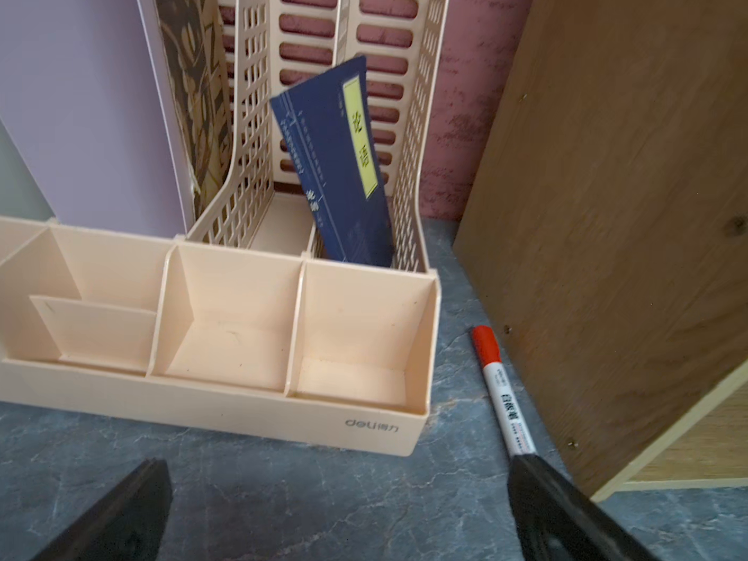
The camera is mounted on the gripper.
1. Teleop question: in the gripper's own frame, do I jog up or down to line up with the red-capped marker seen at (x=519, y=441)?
Down
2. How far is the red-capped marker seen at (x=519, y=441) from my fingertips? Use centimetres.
Approximately 18.7 centimetres
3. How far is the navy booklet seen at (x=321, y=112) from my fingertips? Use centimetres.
Approximately 22.3 centimetres
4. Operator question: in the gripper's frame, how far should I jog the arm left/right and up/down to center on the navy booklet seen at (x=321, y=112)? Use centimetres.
1.3 centimetres left, 6.8 centimetres up
